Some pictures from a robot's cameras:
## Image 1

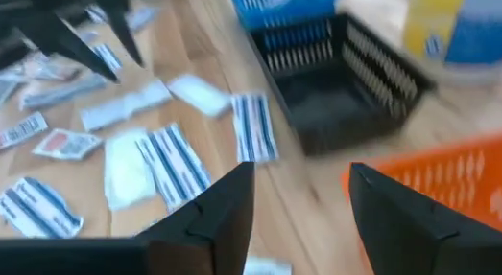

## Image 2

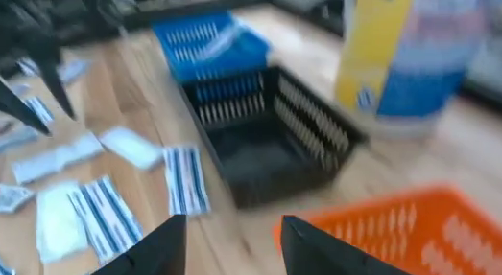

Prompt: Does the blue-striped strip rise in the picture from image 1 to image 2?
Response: no

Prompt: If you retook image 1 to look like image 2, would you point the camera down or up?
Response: up

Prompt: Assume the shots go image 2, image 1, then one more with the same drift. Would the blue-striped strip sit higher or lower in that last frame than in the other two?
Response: higher

